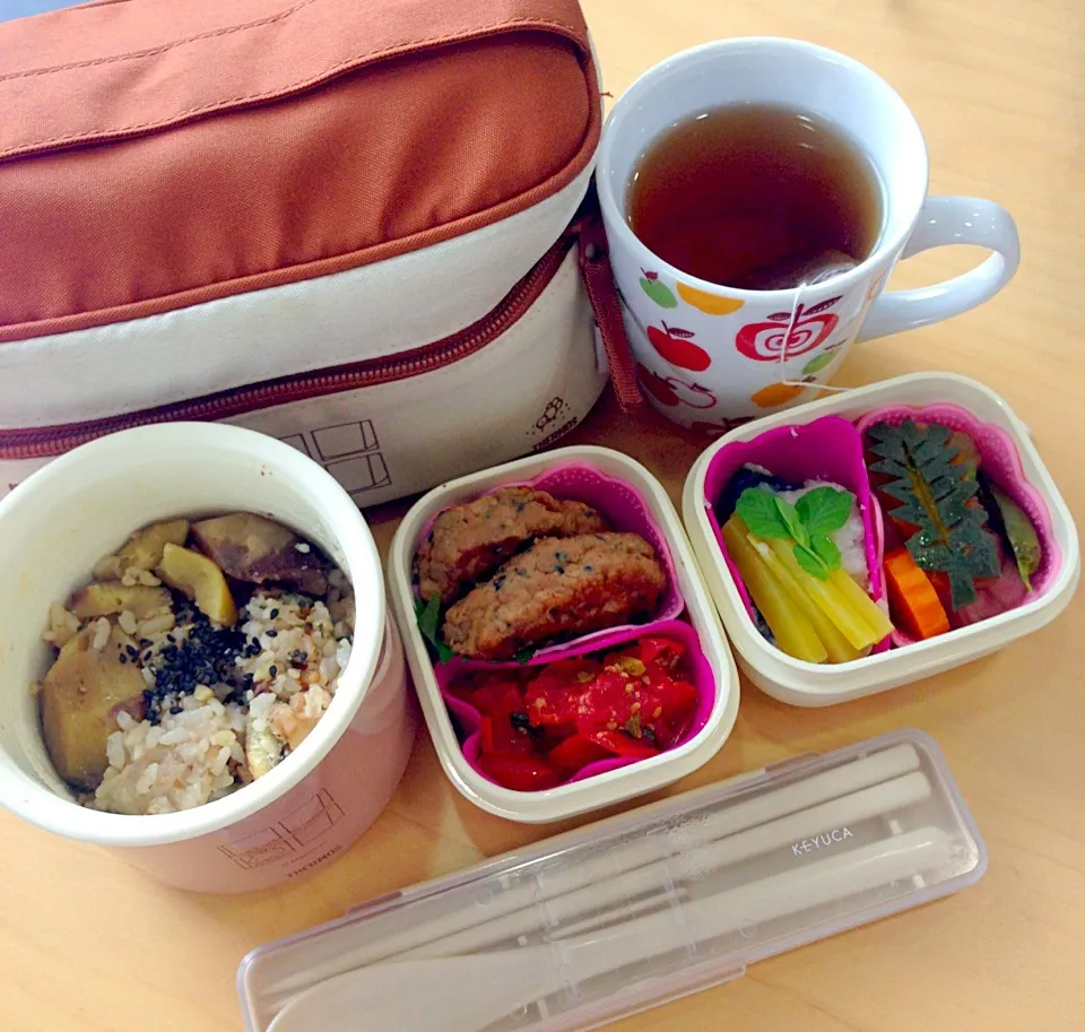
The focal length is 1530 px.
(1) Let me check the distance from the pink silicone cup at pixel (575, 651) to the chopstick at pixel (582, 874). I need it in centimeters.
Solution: 5.9cm
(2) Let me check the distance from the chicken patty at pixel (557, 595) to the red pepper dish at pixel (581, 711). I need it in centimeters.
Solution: 3.4cm
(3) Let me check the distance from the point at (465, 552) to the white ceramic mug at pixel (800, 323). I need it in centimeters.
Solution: 10.6cm
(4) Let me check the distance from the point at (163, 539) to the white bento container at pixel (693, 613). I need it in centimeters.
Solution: 14.3cm
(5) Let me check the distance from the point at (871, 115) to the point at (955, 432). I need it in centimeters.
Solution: 9.3cm
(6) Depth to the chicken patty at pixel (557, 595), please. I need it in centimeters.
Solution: 39.7cm
